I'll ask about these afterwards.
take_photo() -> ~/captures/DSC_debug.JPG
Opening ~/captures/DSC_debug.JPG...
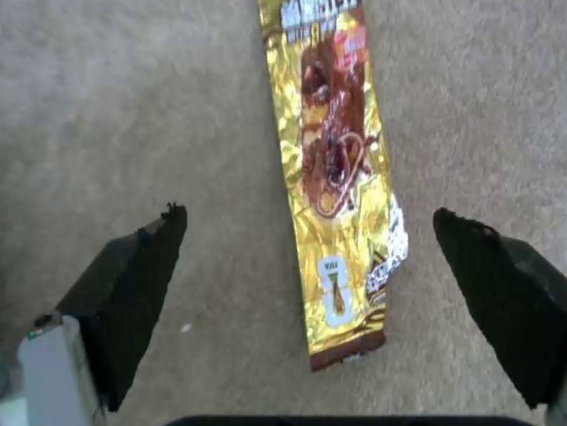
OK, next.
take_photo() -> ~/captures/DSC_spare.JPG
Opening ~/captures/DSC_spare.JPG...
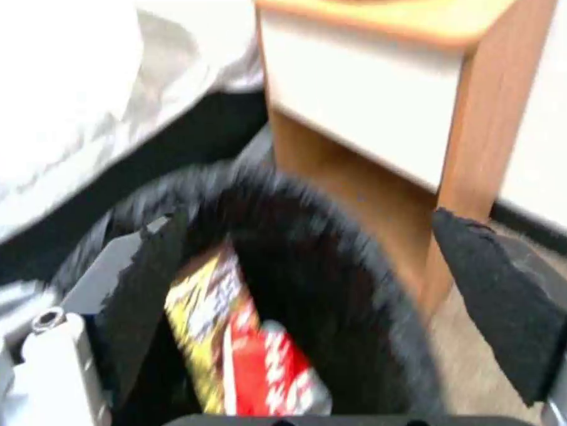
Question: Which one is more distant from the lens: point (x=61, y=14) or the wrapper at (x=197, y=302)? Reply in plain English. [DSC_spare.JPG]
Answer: point (x=61, y=14)

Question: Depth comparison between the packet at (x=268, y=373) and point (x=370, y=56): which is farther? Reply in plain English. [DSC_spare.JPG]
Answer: That would be point (x=370, y=56).

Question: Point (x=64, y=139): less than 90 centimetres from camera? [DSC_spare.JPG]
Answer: yep

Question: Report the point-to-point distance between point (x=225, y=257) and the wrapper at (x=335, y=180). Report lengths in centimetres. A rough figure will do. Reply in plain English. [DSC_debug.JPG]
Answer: Roughly 8 centimetres.

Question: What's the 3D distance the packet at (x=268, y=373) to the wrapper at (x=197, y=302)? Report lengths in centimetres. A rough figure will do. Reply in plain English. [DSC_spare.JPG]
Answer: About 8 centimetres apart.

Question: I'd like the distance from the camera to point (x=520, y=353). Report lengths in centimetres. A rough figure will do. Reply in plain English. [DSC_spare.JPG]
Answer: It's about 8 centimetres away.

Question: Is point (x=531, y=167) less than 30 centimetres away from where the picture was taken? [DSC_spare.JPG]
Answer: nope

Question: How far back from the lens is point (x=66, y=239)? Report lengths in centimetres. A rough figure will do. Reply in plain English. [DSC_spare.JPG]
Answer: About 56 centimetres.

